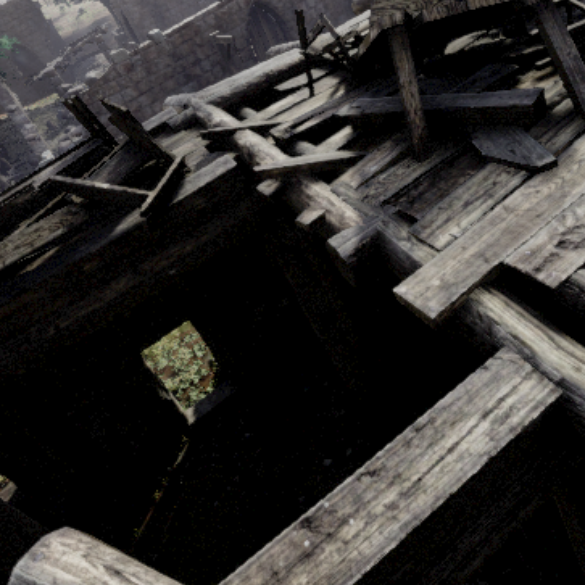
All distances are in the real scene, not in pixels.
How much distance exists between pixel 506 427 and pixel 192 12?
39.5m

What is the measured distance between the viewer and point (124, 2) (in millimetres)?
32853

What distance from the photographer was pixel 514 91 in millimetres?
3847

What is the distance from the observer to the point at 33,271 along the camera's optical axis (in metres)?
5.41

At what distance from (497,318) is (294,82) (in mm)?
5382

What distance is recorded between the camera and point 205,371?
1206 centimetres

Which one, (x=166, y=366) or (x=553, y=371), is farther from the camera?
(x=166, y=366)

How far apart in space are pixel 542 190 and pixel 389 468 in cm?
205

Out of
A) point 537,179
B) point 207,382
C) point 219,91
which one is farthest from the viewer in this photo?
point 207,382

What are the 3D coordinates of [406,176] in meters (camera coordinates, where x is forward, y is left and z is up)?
(4.08, -0.95, 0.96)

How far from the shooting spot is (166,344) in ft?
43.7

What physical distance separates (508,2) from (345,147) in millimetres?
1917

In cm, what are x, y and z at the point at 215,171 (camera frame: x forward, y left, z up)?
(558, 82, 134)

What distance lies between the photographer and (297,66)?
288 inches

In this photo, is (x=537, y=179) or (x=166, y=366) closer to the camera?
(x=537, y=179)

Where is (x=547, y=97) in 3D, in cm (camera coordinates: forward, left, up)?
(407, -218, 167)

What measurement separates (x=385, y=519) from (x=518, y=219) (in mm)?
1967

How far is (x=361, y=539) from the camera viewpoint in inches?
96.1

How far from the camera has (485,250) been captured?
10.3ft

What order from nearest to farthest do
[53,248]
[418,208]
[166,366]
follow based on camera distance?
[418,208] < [53,248] < [166,366]

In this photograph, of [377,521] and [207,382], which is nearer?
[377,521]

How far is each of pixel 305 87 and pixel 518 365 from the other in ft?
18.0

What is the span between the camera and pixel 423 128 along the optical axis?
13.3 ft
